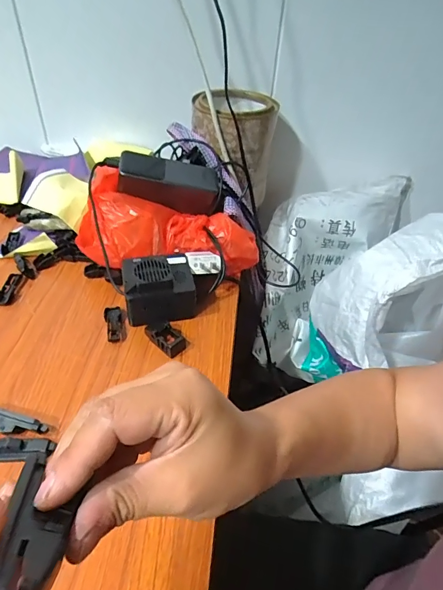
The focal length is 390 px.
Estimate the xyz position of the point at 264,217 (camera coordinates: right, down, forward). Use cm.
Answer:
(8.5, -15.5, 77.3)

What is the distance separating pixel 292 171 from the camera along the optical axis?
68.0 cm

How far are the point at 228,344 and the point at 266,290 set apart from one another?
201 mm

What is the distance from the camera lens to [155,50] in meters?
0.56

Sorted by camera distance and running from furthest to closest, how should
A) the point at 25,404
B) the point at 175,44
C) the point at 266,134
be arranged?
the point at 266,134, the point at 175,44, the point at 25,404

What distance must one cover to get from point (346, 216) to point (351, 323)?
0.789ft

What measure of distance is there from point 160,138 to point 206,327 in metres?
0.47

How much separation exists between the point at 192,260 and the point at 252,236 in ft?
0.36

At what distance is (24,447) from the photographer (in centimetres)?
32.1

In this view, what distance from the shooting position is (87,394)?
0.37 meters

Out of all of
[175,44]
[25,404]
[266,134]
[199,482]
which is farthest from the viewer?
[266,134]

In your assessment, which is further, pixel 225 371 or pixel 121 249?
pixel 121 249

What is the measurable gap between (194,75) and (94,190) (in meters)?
0.23

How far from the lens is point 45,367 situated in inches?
15.36

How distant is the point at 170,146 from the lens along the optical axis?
601 millimetres

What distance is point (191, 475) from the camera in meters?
0.17

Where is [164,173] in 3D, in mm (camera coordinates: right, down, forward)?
(-73, -158, 504)

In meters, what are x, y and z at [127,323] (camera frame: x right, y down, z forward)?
(-0.106, 0.032, 0.439)

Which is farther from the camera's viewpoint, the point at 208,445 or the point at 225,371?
the point at 225,371

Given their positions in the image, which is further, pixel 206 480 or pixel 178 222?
pixel 178 222

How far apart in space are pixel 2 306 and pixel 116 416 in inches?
14.47

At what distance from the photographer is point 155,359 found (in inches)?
16.27

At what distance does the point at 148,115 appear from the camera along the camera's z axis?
27.52 inches
